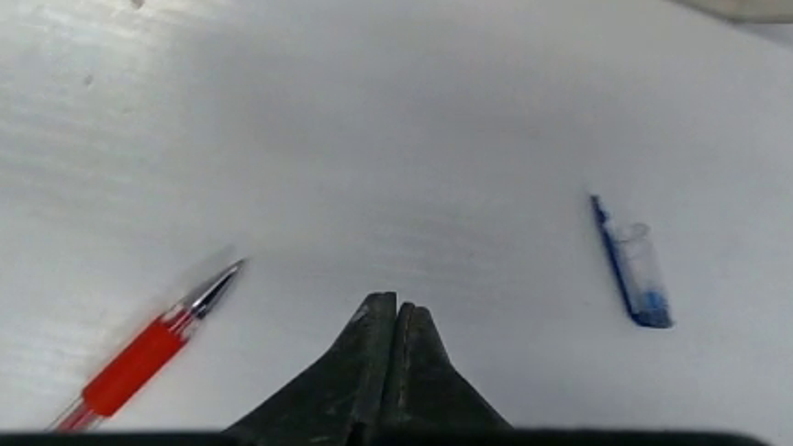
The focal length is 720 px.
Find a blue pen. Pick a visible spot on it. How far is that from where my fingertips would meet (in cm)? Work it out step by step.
Where the fingertips would meet: at (396, 318), depth ≈ 14.9 cm
Blue pen: at (628, 245), depth ≈ 22.3 cm
Ahead = object depth − fingertip depth = 22.3 − 14.9 = 7.4 cm
Right of the fingertips ≈ 6.9 cm
Down from the fingertips ≈ -1.4 cm
Distance = √(ahead² + right² + down²) = √(7.4² + 6.9² + (-1.4)²) = 10.2 cm
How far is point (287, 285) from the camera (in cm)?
19.9
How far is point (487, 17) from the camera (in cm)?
19.5
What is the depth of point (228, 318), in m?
0.198
